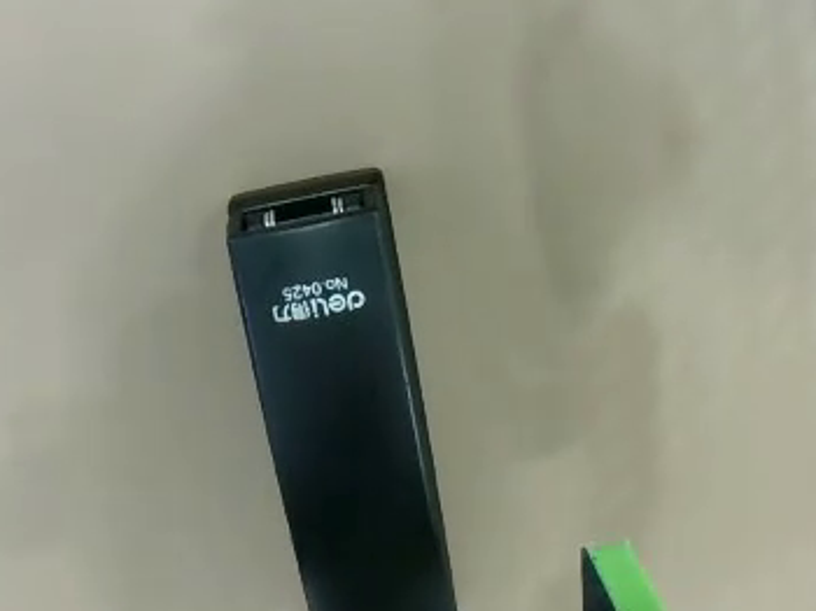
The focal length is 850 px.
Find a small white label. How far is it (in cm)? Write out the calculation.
Location: (313, 299)
Edge pixels: (274, 306), (362, 293)
Span in pixels = sqrt((362 - 274)^2 + (306 - 293)^2) = 89 px
Actual span: about 1.5 cm
Distance = focal length * actual span / span in pixels = 850 * 1.5 / 89 = 14.3 cm
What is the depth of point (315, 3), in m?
0.161
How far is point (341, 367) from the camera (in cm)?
14.7
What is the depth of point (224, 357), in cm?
19.0
